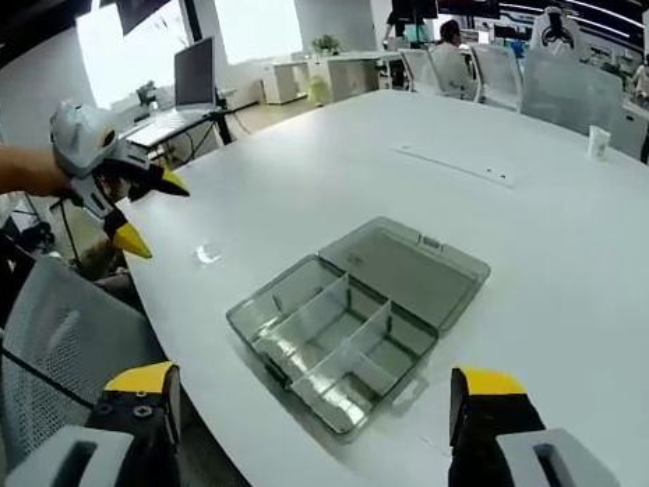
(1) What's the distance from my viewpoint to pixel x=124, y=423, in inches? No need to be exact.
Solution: 2 in
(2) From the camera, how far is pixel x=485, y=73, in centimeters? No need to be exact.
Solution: 149 cm
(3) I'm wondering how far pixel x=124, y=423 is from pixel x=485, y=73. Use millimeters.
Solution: 2159 mm
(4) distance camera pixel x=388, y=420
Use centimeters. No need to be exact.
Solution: 21 cm
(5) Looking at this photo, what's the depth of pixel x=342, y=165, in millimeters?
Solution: 596 mm
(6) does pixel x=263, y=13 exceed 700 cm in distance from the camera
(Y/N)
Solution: N
